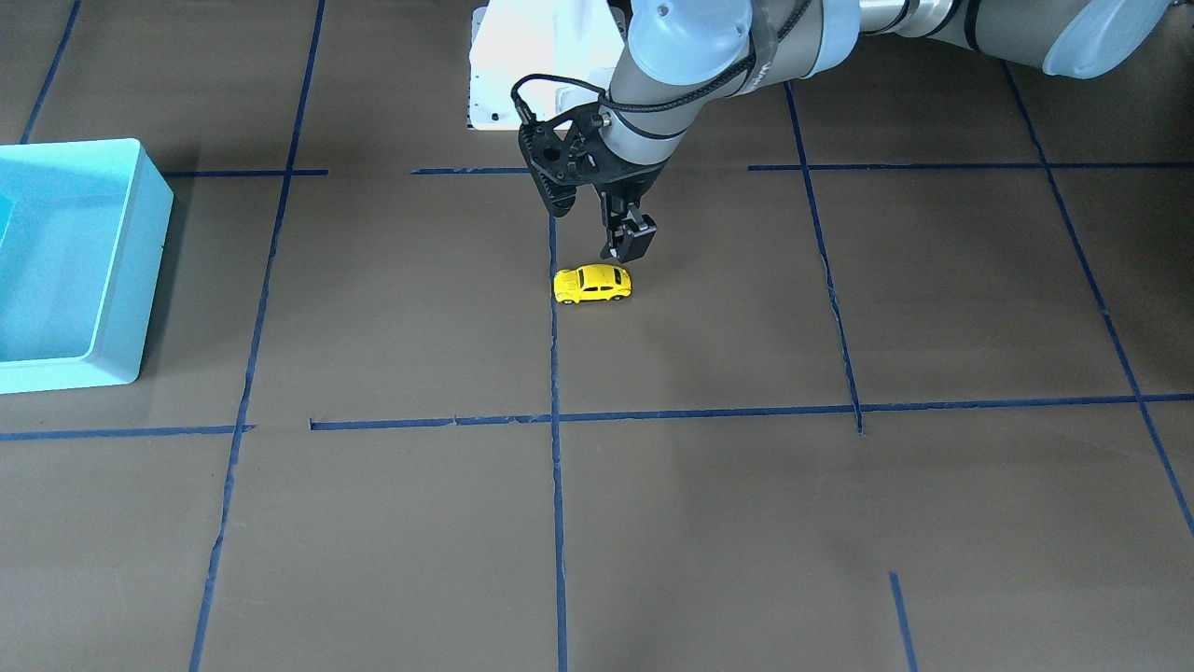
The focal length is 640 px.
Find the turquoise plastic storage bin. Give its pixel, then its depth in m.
(84, 224), 0.918 m
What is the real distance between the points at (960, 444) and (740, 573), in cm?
34.6
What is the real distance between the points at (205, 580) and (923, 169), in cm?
114.9
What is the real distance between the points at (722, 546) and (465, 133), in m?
0.721
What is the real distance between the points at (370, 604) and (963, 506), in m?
0.729
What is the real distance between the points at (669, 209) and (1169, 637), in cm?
81.2
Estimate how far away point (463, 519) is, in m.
0.778
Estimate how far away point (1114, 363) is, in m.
0.903
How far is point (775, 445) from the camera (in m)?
0.836
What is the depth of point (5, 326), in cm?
84.8
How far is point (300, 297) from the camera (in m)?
0.887
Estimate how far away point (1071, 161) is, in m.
1.057
